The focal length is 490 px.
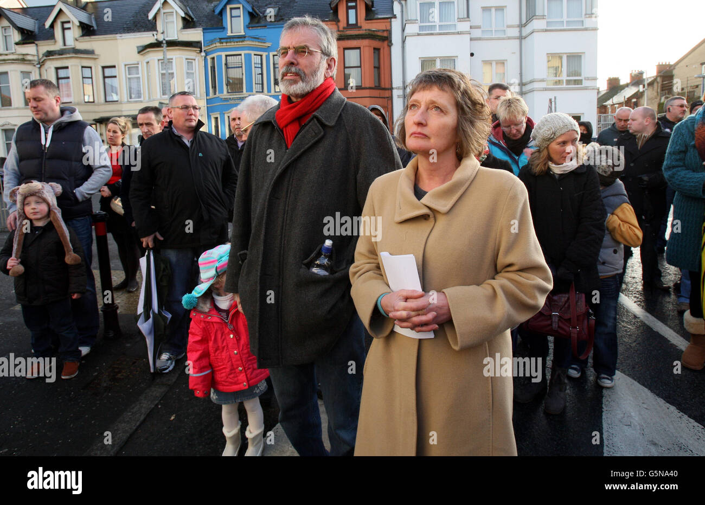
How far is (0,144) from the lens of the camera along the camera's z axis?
115 feet

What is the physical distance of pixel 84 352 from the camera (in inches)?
184

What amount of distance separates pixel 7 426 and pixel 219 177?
8.55ft

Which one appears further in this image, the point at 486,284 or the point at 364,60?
the point at 364,60

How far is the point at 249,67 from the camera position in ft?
100.0

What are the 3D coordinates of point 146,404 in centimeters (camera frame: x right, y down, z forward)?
(-160, 118, 379)

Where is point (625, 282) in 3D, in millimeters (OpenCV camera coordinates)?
(3875, 432, 6953)

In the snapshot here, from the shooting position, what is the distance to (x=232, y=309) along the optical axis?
3.10 meters

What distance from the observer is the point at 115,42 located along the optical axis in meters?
32.5

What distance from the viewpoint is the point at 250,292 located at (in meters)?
2.50

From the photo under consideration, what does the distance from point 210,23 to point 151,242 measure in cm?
3187

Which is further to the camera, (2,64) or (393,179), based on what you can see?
(2,64)

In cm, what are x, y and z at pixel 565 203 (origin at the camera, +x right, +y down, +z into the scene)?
(151, -35, 347)

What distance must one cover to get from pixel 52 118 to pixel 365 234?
4.13m

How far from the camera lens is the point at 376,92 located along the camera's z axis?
1160 inches

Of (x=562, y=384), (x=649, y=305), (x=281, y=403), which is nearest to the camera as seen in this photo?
(x=281, y=403)

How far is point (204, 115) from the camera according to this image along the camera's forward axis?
3167cm

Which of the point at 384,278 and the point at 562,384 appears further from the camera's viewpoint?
the point at 562,384

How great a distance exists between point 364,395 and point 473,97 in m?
1.34

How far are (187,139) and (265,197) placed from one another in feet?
8.27

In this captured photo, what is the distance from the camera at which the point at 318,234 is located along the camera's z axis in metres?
2.42

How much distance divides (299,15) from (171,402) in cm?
3083

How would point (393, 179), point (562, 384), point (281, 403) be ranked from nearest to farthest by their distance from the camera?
1. point (393, 179)
2. point (281, 403)
3. point (562, 384)
